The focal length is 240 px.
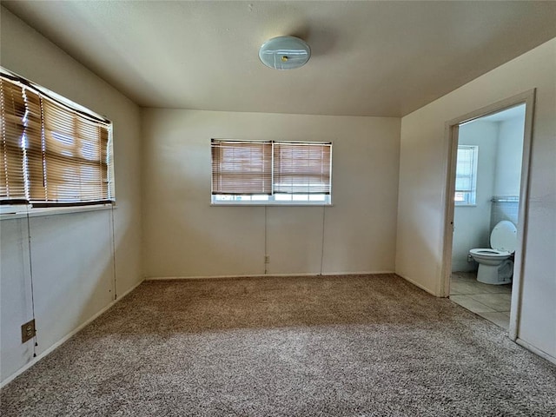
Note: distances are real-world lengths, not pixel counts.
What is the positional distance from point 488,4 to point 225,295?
3.29 meters

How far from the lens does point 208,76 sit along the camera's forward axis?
2330mm

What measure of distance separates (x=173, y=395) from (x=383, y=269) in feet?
10.6

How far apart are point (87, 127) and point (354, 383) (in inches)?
121

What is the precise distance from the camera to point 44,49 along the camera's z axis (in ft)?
5.79

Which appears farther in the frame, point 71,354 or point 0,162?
point 71,354

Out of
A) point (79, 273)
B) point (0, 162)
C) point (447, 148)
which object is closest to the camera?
point (0, 162)

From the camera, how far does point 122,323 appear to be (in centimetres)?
222

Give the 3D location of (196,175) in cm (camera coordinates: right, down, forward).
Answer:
(-115, -47, 333)

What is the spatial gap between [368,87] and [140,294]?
354 cm

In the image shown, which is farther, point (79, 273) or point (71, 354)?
point (79, 273)

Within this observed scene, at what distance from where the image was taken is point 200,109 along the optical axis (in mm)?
3268

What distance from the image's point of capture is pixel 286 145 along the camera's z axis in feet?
11.4

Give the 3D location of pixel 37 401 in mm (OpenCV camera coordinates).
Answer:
(-1403, 1129, 1378)

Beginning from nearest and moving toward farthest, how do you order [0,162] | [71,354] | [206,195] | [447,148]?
[0,162] < [71,354] < [447,148] < [206,195]

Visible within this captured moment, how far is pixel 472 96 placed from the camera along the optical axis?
241 centimetres

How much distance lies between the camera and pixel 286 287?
122 inches

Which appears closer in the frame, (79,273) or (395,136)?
(79,273)

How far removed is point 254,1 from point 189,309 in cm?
268

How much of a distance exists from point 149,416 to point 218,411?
37cm

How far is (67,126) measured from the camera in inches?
79.2

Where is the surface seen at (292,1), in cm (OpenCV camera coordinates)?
(9, -124, 141)

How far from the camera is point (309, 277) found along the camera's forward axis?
3.50 meters
